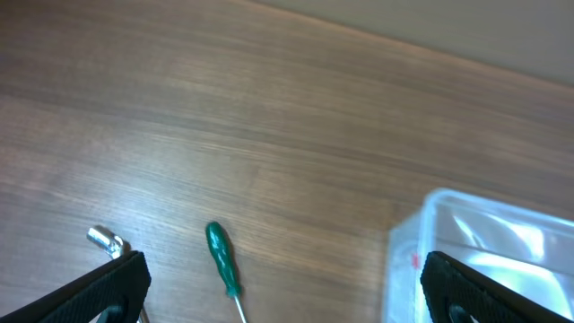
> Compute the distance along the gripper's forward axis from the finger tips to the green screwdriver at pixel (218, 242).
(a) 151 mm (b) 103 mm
a
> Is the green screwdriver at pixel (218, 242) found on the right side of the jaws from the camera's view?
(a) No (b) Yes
a
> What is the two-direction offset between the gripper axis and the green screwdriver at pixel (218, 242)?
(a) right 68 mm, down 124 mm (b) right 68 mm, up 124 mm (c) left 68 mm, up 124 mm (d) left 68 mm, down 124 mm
d
